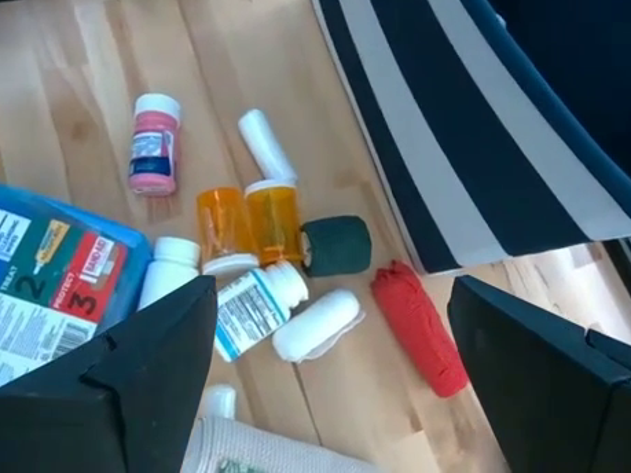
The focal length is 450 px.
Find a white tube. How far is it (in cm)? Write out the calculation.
Position in the image: (264, 143)
Opposite edges: (246, 112), (282, 179)
Size in pixels = sqrt((282 - 246)^2 + (179 - 112)^2) = 76 px
Real size ≈ 7.2 cm
Distance = focal length * real size / size in pixels = 450 * 7.2 / 76 = 42.6 cm
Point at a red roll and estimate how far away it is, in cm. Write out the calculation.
Position in the image: (421, 327)
Opposite edges: (385, 266), (455, 395)
Size in pixels = sqrt((455 - 385)^2 + (395 - 266)^2) = 147 px
Real size ≈ 12.1 cm
Distance = focal length * real size / size in pixels = 450 * 12.1 / 147 = 37.0 cm
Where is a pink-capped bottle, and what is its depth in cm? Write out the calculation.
Position in the image: (154, 149)
Opposite edges: (151, 195), (157, 94)
Size in pixels = sqrt((157 - 151)^2 + (195 - 94)^2) = 101 px
Real size ≈ 8.7 cm
Distance = focal length * real size / size in pixels = 450 * 8.7 / 101 = 38.8 cm
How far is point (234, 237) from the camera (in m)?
0.361
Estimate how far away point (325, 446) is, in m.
0.360
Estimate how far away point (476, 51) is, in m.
0.220
